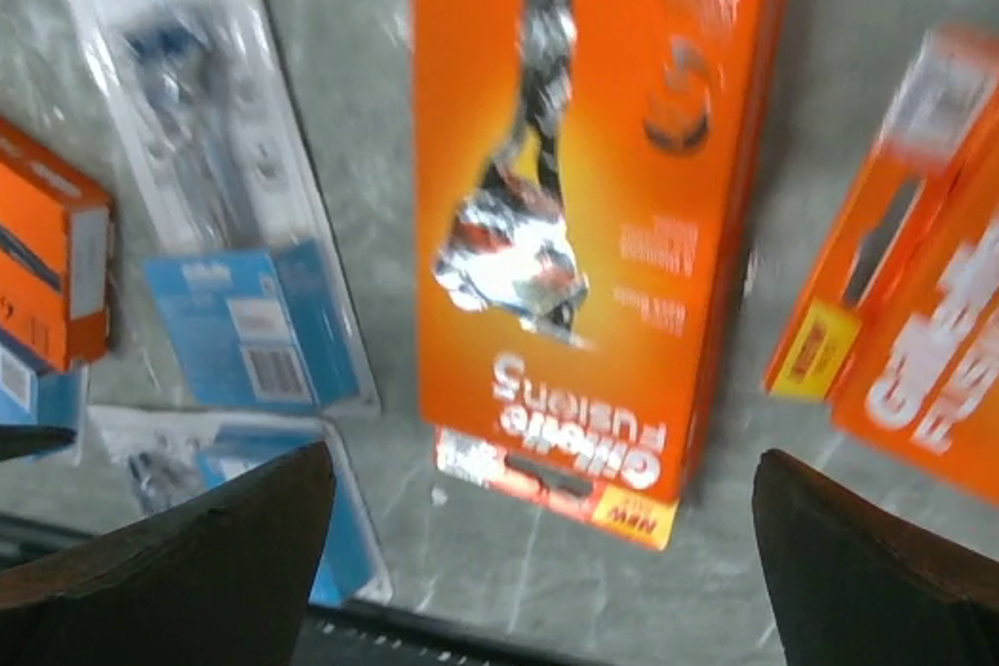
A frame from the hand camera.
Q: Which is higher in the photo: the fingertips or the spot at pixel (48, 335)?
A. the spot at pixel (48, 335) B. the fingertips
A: A
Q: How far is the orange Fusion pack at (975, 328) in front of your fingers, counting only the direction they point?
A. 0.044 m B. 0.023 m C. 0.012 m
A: A
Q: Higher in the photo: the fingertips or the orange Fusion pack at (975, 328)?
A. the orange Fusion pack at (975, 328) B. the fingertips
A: A
